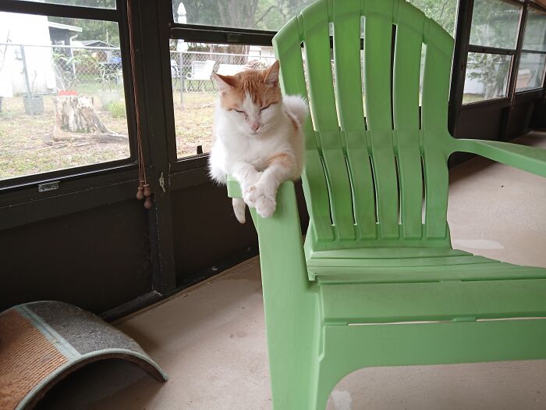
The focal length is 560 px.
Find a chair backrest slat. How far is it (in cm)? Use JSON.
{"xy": [312, 154], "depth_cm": 144.9}
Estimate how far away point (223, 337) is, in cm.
158.1
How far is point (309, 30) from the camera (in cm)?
141.5
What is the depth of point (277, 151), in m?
1.232
